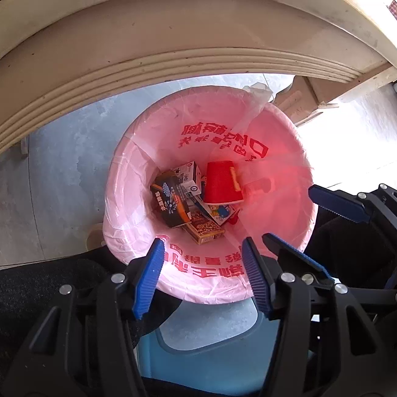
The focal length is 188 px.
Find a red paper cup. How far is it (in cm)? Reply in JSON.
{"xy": [222, 186], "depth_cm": 36.2}
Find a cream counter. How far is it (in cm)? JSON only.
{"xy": [174, 40], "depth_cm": 6.8}
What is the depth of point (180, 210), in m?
0.348
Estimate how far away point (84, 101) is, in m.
0.092
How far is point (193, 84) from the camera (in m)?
0.472
